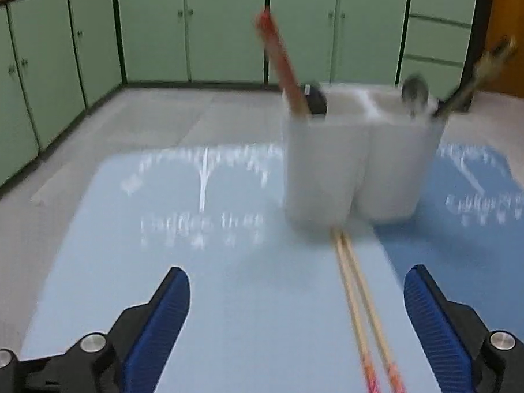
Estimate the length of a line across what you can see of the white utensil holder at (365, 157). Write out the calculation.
Physical span: about 13.4 cm
Edge pixels: (364, 86), (364, 217)
Apparent span = 217 - 86 = 131 px
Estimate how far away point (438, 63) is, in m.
1.760
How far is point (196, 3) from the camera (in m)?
1.714
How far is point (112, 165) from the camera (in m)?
0.421
